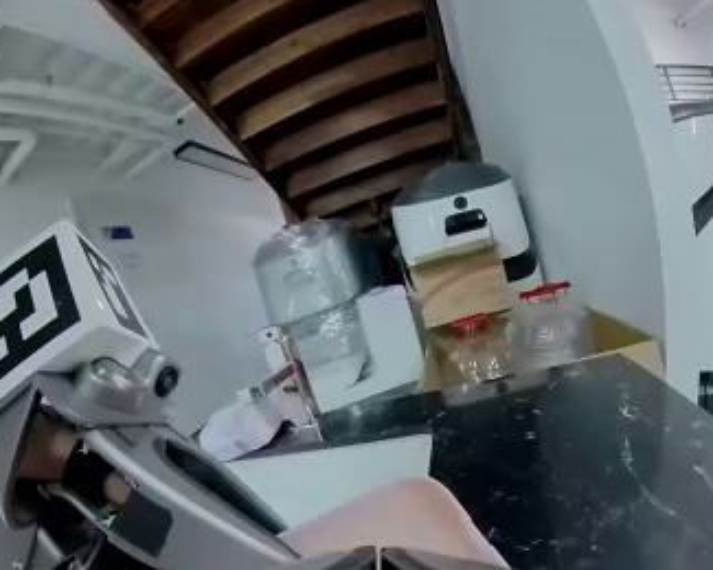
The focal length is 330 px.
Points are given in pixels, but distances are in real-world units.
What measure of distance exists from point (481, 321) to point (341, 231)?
2.939 feet

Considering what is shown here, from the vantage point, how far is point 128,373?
144 mm

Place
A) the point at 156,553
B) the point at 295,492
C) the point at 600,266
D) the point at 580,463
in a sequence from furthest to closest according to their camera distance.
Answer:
1. the point at 600,266
2. the point at 295,492
3. the point at 580,463
4. the point at 156,553

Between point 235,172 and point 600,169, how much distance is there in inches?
134.10

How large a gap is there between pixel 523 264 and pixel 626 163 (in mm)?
704

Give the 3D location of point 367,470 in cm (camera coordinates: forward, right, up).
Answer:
(34.8, 1.1, -21.7)

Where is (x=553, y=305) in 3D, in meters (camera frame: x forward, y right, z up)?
(0.969, 0.629, -0.040)

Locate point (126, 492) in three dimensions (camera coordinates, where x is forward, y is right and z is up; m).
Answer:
(0.105, -0.100, -0.079)

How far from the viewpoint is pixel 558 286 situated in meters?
1.019

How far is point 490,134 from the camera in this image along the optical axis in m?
1.787

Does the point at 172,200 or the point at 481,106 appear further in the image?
the point at 172,200

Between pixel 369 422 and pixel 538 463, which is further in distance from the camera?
pixel 369 422

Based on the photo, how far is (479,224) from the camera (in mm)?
1295

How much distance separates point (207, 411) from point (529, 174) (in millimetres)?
3039

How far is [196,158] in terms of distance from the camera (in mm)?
2884

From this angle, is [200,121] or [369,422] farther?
[200,121]

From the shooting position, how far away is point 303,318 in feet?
5.395

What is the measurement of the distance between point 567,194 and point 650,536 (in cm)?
109.6

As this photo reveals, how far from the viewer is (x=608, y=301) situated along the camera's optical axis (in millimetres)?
816

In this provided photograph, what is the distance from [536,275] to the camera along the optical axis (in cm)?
130.3

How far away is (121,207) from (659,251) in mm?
3404

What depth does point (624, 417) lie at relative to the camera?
256 mm

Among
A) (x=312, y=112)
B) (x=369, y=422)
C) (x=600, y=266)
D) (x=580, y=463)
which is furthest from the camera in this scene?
(x=312, y=112)
